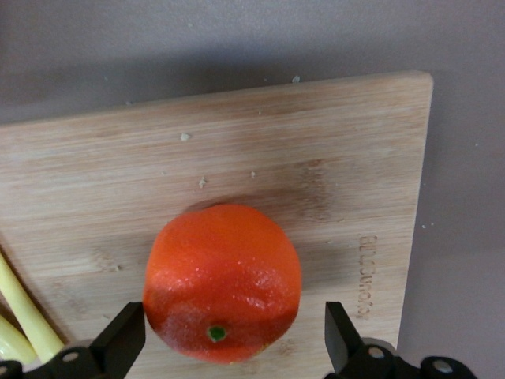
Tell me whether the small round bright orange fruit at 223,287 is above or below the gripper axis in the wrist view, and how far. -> Moving 2.9 centimeters up aligns it.
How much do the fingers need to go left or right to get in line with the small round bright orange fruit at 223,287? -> I'd say 0.2 centimeters to the left.
